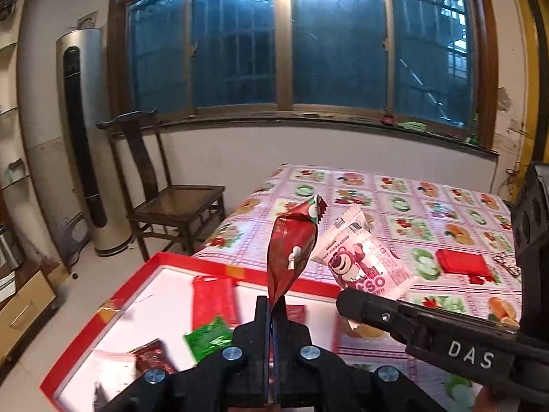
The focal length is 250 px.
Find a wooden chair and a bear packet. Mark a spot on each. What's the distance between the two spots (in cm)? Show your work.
Wooden chair: at (175, 207), depth ≈ 116.7 cm
Bear packet: at (361, 260), depth ≈ 15.7 cm
Difference across the image ≈ 55.7 cm
Depth difference = 116.7 − 15.7 = 101.0 cm
Straight-line distance = √(difference across the image² + depth difference²) = √(55.7² + 101.0²) = 115.3 cm
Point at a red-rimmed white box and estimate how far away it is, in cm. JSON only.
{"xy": [175, 260], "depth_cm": 32.7}
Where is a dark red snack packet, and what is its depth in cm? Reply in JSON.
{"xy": [290, 254], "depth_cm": 11.2}
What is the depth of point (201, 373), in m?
0.07
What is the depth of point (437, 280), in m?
0.32
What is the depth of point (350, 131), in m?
1.21
